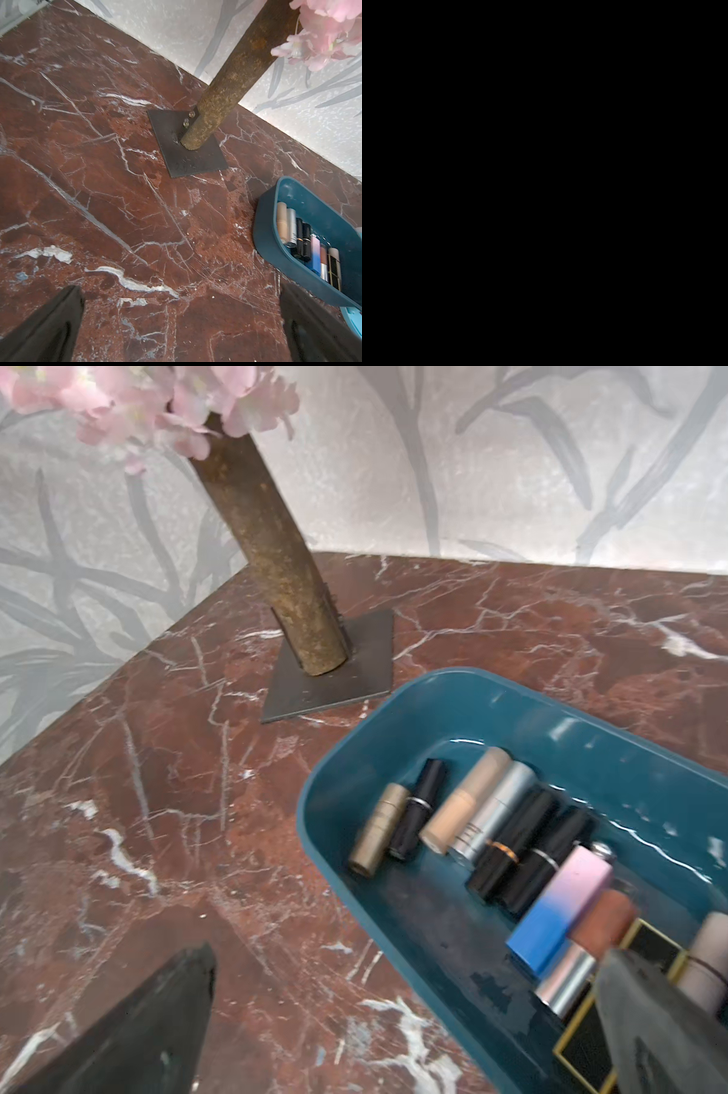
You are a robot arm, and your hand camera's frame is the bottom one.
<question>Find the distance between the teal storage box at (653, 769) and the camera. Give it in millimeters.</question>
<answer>207 mm</answer>
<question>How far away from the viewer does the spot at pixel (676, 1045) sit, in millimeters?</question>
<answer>63 mm</answer>
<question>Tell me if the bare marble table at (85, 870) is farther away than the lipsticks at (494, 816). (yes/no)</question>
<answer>yes</answer>
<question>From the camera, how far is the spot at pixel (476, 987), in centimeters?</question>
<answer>21.9 cm</answer>
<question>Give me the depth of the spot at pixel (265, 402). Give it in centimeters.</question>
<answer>27.2 cm</answer>
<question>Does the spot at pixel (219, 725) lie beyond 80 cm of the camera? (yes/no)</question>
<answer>no</answer>
